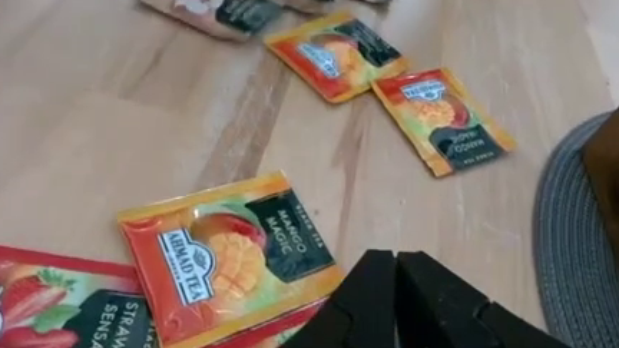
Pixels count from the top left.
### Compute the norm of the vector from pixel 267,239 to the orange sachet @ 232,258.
17 millimeters

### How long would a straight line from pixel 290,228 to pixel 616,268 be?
176 millimeters

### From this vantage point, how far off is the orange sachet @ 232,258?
191 millimeters

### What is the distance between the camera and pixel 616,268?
233 millimeters

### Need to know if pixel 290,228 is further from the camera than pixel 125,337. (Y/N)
Y

